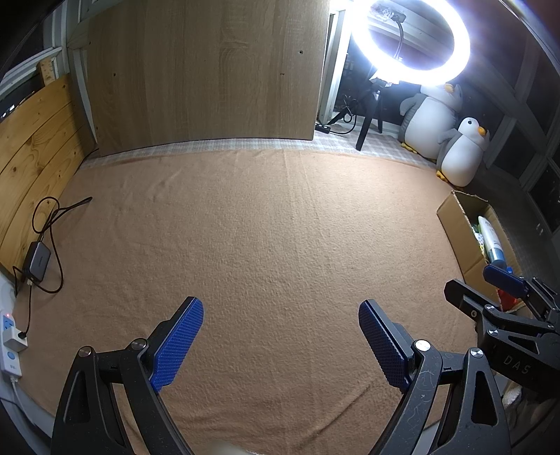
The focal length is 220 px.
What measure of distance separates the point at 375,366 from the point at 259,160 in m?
0.39

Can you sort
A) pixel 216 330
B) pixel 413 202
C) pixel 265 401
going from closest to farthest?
pixel 265 401 < pixel 216 330 < pixel 413 202

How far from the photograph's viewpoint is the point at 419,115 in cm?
44.4

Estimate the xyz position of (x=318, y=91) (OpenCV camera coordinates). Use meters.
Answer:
(0.081, -0.317, 0.382)

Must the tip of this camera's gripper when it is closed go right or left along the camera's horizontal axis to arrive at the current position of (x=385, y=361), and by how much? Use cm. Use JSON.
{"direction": "right", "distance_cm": 4.4}

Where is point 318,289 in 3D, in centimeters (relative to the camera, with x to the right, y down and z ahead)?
(4.7, 6.3, 25.9)

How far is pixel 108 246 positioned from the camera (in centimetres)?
25.9

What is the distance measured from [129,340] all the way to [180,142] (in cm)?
41.9

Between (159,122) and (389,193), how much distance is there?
52.0 cm

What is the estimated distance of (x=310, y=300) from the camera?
25.1 centimetres

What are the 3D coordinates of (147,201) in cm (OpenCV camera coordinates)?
(-22.9, -6.4, 31.5)

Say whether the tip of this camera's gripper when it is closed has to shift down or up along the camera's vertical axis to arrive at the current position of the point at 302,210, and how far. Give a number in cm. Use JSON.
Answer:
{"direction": "up", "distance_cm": 7.8}

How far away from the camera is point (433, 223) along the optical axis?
0.35 meters

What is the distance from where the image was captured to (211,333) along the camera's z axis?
215 millimetres

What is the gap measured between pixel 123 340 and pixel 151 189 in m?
0.26

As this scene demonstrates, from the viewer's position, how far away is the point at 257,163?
1.281 ft

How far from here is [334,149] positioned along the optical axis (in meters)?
0.46

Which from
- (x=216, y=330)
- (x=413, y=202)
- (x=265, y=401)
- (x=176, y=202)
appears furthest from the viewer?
(x=413, y=202)

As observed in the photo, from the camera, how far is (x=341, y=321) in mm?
237

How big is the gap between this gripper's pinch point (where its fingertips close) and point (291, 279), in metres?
0.13

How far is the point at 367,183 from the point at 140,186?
1.437 ft

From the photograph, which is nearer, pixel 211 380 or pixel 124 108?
pixel 211 380

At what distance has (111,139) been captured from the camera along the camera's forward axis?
37.1 cm

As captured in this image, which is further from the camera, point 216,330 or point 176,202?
point 176,202

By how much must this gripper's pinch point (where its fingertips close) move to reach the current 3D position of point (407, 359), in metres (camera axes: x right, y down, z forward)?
(0.046, 0.009, -0.071)

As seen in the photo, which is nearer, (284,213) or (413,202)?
(284,213)

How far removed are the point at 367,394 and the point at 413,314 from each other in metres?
0.13
